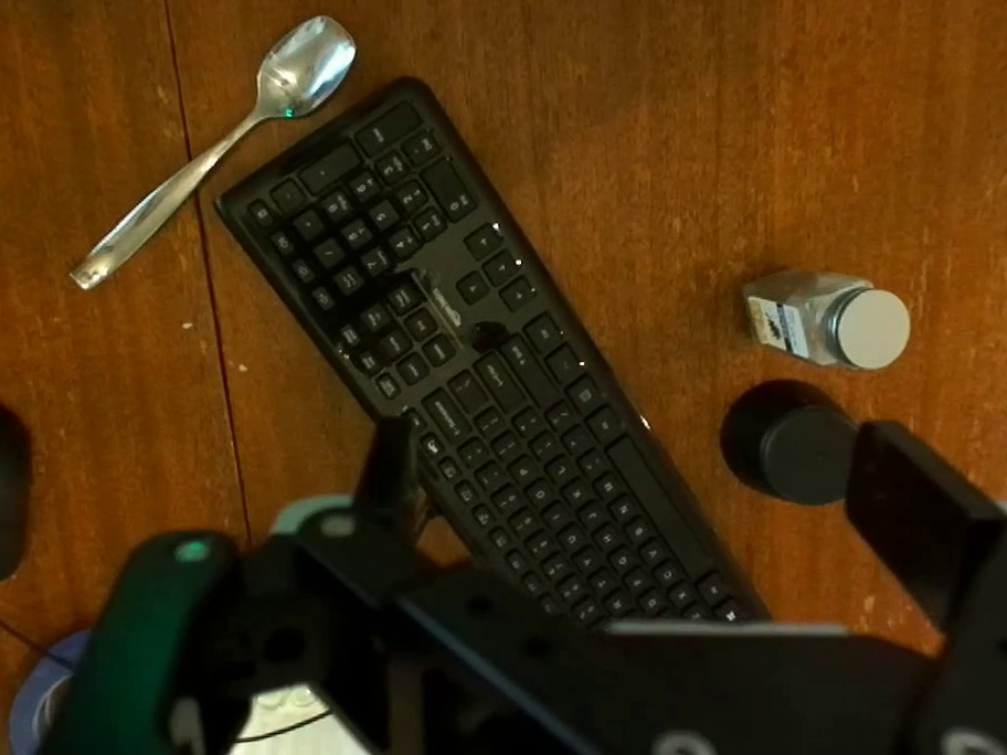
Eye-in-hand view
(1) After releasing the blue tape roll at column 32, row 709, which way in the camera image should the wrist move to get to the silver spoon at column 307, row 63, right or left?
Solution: right
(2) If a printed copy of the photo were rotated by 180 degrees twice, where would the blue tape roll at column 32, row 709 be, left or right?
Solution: left
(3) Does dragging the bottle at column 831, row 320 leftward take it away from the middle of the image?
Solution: no
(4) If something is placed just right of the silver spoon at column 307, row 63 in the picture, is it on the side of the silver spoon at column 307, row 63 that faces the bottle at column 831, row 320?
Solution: yes
